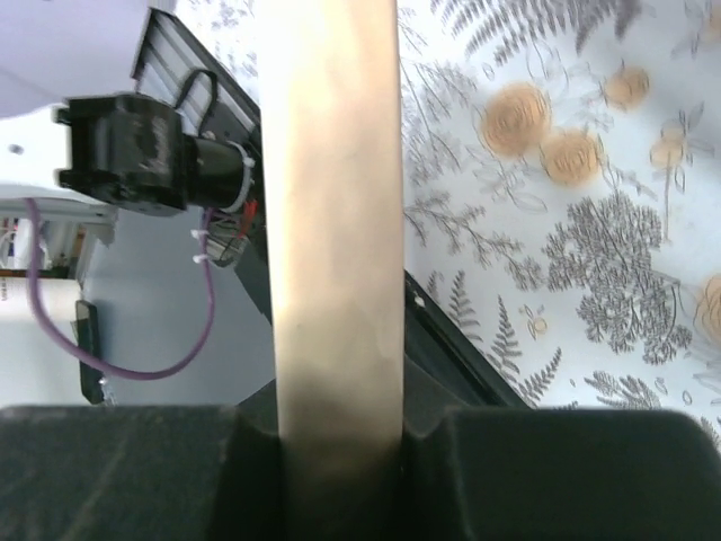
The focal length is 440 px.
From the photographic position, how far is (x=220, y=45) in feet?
1.516

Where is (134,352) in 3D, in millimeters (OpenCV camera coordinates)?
(-319, 108, 620)

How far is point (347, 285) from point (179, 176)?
0.324 m

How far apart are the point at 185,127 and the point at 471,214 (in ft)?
1.269

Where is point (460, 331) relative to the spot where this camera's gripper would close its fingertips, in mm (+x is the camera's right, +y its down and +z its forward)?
(63, 16, 127)

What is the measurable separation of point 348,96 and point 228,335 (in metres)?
0.425

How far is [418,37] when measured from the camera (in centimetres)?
29.3

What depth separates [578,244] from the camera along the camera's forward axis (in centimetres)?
22.8

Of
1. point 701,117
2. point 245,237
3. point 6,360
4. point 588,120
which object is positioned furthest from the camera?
point 6,360

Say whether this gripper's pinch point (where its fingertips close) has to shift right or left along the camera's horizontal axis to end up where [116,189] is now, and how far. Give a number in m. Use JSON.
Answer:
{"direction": "left", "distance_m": 0.177}

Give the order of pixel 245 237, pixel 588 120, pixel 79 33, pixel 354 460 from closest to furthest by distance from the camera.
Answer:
pixel 354 460 → pixel 588 120 → pixel 245 237 → pixel 79 33

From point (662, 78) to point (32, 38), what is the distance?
637 mm

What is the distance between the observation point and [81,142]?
31.1 cm

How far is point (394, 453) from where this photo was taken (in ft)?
0.148

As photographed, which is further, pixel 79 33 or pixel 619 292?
pixel 79 33

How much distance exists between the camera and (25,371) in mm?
718

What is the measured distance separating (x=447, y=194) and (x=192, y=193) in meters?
0.218

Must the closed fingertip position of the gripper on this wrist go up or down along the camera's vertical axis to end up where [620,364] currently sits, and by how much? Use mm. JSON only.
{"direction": "down", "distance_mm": 25}

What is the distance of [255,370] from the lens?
422 millimetres

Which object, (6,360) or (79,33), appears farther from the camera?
(6,360)

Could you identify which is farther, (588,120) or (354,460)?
(588,120)

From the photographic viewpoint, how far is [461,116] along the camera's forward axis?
272 mm

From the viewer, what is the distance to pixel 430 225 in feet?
0.946

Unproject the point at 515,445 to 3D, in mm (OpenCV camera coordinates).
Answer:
(11, 13, 32)

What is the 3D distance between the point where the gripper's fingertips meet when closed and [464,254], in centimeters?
14.3

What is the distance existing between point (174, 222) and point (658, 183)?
494mm

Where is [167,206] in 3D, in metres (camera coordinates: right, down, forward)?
(-0.153, -0.054, 0.349)
